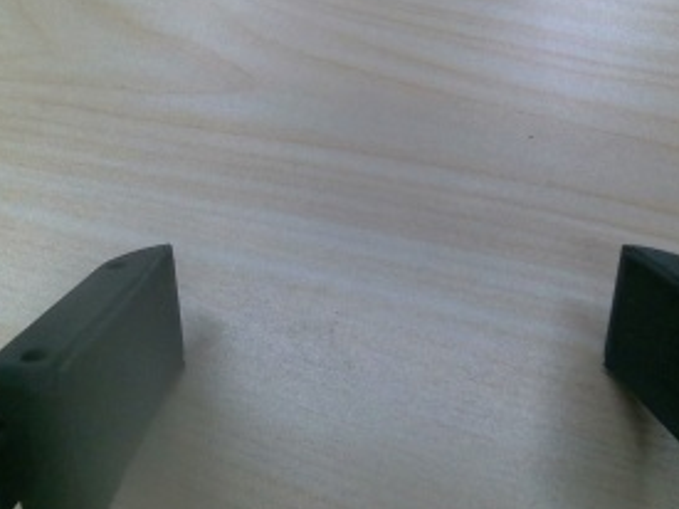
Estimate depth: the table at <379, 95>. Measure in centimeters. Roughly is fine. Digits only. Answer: 13
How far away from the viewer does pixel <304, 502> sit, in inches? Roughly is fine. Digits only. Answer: 4
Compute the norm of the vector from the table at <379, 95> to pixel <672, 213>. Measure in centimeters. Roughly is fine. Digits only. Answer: 7
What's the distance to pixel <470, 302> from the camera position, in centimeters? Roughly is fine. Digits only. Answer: 11
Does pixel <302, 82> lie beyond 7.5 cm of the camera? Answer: Yes
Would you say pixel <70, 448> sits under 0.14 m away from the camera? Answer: Yes
